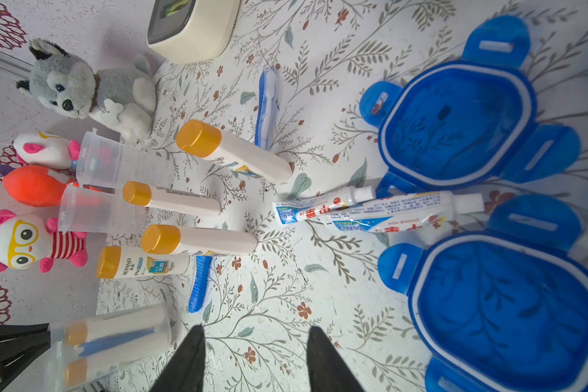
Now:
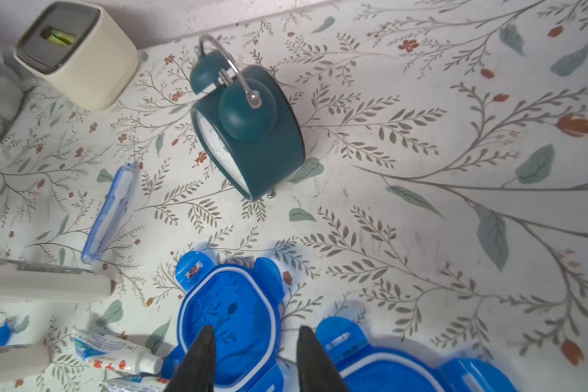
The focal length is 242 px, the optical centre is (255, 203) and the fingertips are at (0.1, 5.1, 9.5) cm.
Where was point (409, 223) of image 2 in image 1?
out of view
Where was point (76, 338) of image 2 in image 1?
[279, 207]
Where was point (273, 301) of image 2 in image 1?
[509, 69]
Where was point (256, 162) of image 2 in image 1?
out of view
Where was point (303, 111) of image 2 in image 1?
out of view
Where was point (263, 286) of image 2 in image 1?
[489, 65]
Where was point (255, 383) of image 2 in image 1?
[514, 154]
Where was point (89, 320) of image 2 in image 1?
[280, 199]
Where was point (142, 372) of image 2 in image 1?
[359, 201]
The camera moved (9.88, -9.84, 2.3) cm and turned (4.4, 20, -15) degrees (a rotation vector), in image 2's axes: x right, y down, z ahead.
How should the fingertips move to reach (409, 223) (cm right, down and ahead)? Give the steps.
Match in image 1: out of view, so can't triangulate
Estimated depth ≈ 17.5 cm
Right of the camera = (x - centre x) · depth / focal length = (409 - 255) · 17.5 / 242 = 11.1 cm
Down from the camera = (y - centre y) · depth / focal length = (223 - 203) · 17.5 / 242 = 1.4 cm
Offset = (right, down, depth) - fingertips = (11.1, 1.4, 17.5) - (0.1, 5.1, 9.5) = (11.0, -3.7, 8.0) cm
Between the fingers? no
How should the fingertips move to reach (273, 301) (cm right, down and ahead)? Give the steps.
Match in image 1: (509, 69)
Lens distortion: small, but non-square pixels can throw off triangulation
Estimated depth ≈ 18.3 cm
Right of the camera ≈ 1.4 cm
Down from the camera ≈ 6.9 cm
Offset = (right, down, depth) - fingertips = (1.4, 6.9, 18.3) - (0.1, 5.1, 9.5) = (1.3, 1.8, 8.8) cm
Between the fingers? no
